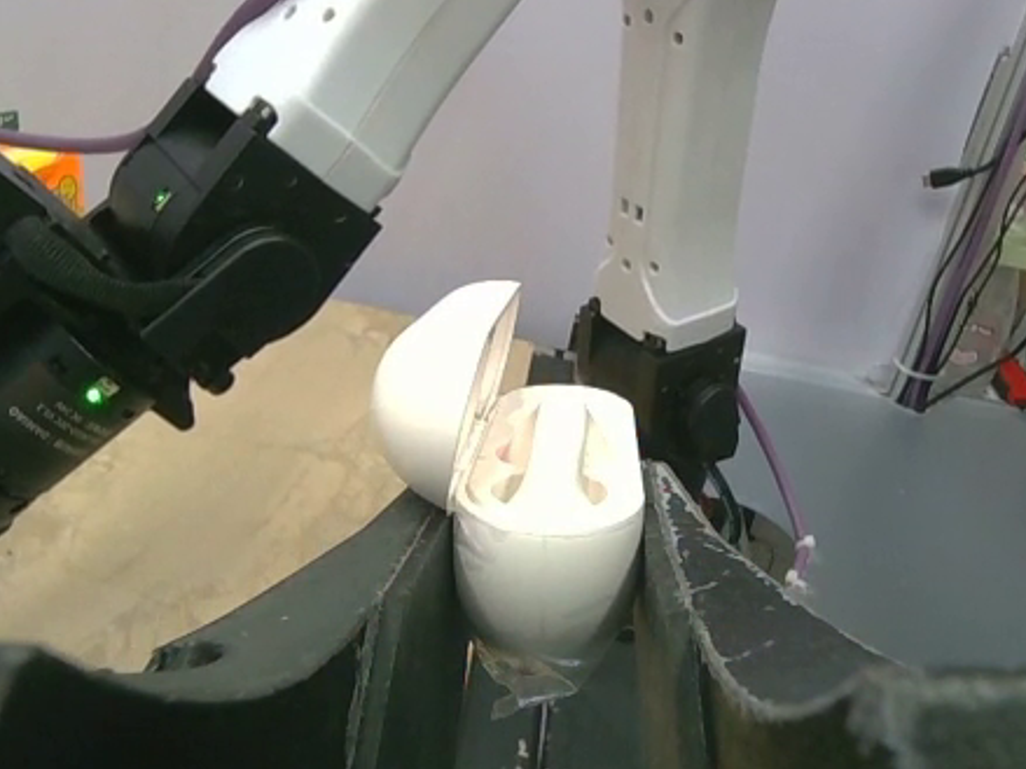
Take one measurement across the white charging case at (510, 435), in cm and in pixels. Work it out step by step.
Actual size: about 5.1 cm
Endpoints: (442, 303), (611, 632)
Size in pixels = sqrt((611 - 442)^2 + (632 - 303)^2) = 370 px
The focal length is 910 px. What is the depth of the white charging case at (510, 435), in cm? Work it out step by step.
Depth = focal length * actual size / size in pixels = 910 * 5.1 / 370 = 12.5 cm
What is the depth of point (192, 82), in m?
0.302
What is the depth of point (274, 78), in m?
0.281
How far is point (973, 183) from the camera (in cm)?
73.3
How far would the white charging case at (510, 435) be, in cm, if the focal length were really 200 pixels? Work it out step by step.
Depth = focal length * actual size / size in pixels = 200 * 5.1 / 370 = 2.8 cm
